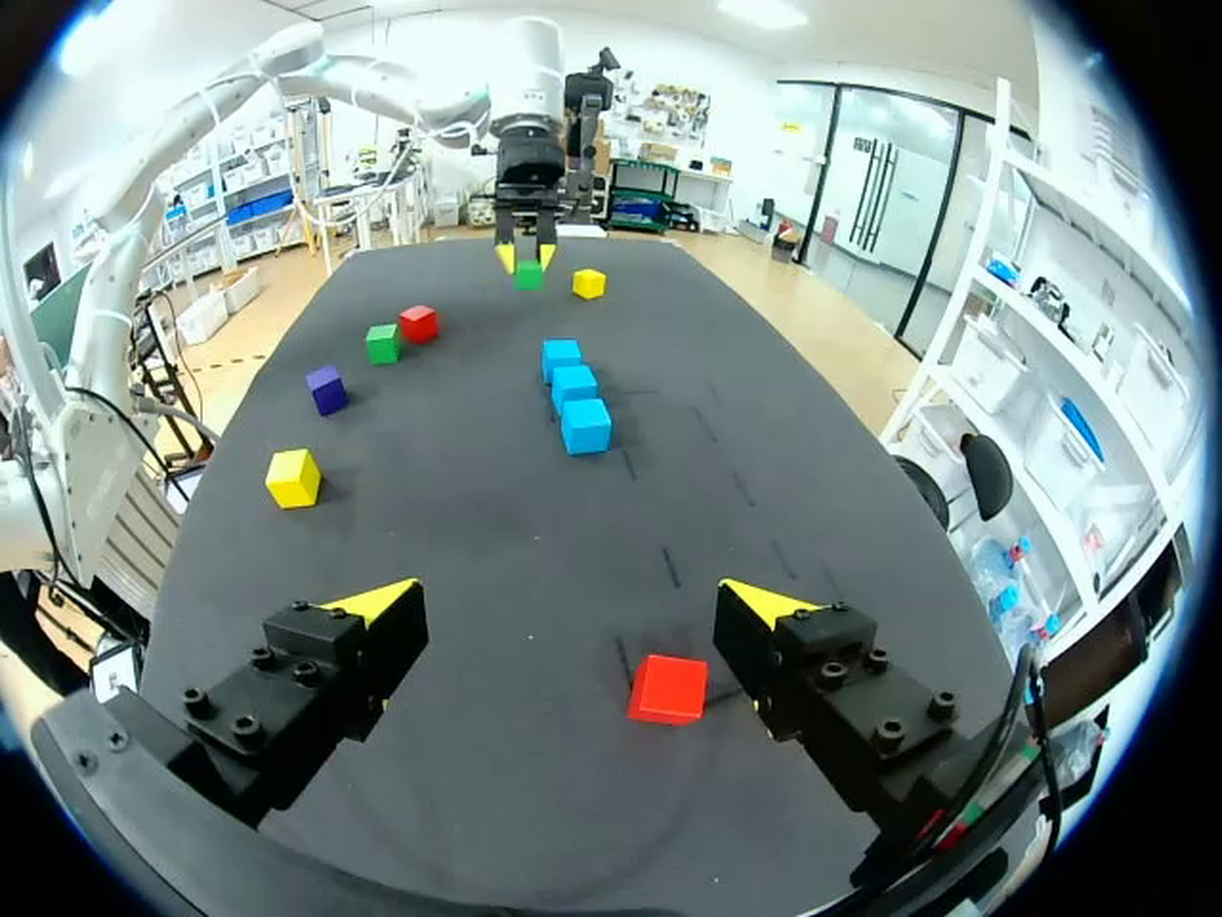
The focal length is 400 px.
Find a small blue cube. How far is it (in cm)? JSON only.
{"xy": [583, 419], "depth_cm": 29.2}
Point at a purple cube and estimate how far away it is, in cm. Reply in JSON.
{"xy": [329, 392], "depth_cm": 30.3}
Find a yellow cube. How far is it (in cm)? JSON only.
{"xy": [294, 476], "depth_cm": 22.1}
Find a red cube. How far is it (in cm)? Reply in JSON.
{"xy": [669, 686], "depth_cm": 16.0}
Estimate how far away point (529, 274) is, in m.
0.44
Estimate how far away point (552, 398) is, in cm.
33.7
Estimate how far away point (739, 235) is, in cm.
415.5
